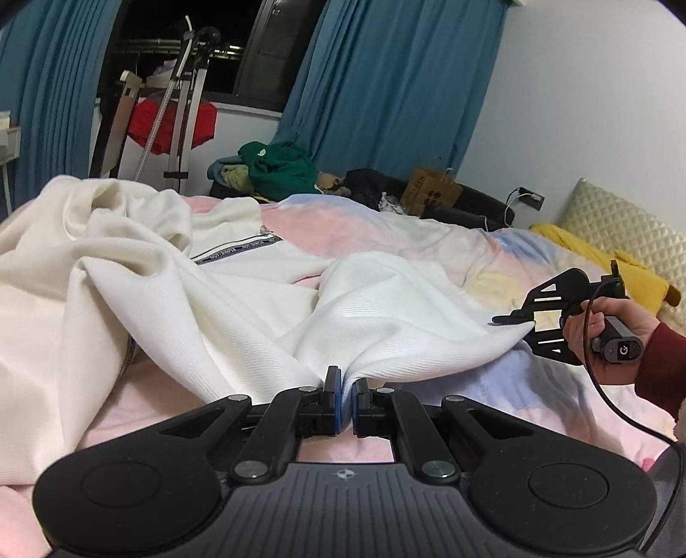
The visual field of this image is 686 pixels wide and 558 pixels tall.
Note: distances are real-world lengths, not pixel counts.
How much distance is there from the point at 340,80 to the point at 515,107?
1215 mm

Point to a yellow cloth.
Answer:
[645,282]

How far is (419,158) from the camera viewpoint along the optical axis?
6.751ft

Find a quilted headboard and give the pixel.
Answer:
(622, 228)

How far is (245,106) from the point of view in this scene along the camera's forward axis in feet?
4.925

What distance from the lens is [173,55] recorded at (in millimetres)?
1517

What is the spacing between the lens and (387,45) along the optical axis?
4.852 feet

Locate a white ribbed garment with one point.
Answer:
(386, 309)

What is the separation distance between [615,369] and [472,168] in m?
2.252

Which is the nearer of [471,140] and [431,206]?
[431,206]

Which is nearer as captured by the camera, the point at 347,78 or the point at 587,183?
the point at 587,183

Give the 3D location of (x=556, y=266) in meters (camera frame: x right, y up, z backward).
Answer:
(0.768, 0.121, -1.005)

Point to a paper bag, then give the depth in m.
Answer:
(433, 191), 1.937 m

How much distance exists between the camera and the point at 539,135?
1.597 meters

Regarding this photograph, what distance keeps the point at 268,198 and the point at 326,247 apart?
2.919 ft

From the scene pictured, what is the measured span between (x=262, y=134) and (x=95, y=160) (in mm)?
1084

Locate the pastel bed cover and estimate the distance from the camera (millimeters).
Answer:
(493, 262), 809 millimeters

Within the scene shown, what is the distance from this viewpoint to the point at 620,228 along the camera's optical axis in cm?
111.4

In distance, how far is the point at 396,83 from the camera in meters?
1.670

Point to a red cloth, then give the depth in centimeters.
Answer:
(202, 123), 115.1 centimeters

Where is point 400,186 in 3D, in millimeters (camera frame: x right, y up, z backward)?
(353, 754, -2052)

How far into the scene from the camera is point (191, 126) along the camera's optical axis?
3.140 ft
